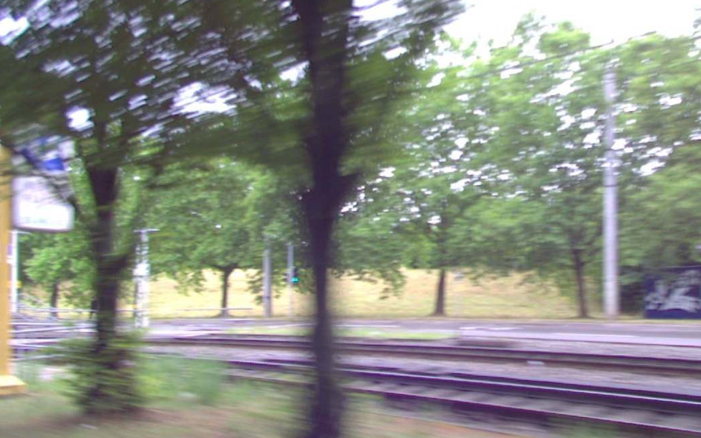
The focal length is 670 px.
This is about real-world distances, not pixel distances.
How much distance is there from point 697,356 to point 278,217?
1157 inches

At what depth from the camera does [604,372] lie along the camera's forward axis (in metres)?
11.3

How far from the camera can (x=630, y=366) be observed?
1164 cm

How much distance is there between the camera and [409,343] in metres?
19.4

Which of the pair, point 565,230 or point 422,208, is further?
point 422,208

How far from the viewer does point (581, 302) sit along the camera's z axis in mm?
35561

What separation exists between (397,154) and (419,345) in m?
14.9

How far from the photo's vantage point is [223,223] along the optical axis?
4521 cm

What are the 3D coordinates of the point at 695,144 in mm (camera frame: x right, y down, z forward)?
(12794, -2786, 23827)

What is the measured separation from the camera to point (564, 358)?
566 inches

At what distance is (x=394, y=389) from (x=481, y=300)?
4133 centimetres

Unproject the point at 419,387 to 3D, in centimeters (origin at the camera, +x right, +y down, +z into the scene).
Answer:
(113, 264, 1065)

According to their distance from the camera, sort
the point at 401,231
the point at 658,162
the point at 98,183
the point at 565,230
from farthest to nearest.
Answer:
1. the point at 401,231
2. the point at 565,230
3. the point at 658,162
4. the point at 98,183

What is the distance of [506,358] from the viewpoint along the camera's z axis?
13888 mm

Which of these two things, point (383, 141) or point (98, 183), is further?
point (98, 183)

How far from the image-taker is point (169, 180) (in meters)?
7.31

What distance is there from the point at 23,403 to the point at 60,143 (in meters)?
3.35

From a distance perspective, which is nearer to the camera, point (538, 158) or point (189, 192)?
point (189, 192)

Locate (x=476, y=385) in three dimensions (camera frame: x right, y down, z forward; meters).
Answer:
(1.91, 2.45, 9.91)

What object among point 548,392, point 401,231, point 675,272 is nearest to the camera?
point 548,392

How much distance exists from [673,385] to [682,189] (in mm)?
14465

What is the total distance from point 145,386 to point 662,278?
98.8ft

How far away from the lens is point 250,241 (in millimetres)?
46293
